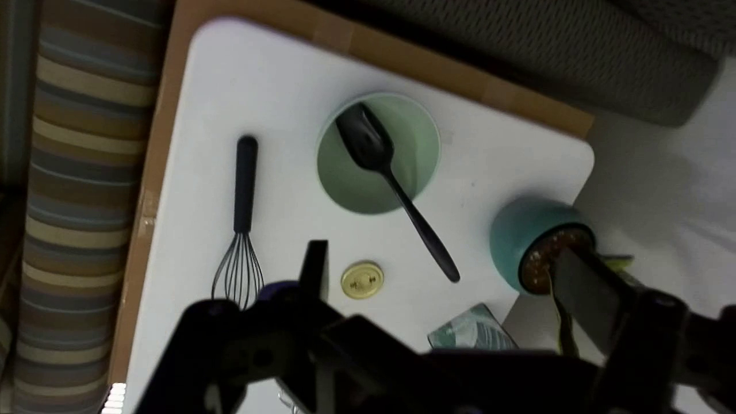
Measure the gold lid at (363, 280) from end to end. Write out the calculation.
Actual size ≈ 6.6 cm
Endpoints: (341, 280), (383, 280)
Size in the image = 383 - 341 = 42 px
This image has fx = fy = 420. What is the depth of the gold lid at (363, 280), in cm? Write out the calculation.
Distance = focal length · actual size / size in the image = 420 · 6.6 / 42 = 66.0 cm
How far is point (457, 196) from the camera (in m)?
0.625
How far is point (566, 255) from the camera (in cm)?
15.5
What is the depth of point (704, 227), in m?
0.708
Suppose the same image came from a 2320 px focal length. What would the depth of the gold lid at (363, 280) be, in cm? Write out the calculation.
Distance = focal length · actual size / size in the image = 2320 · 6.6 / 42 = 364.6 cm
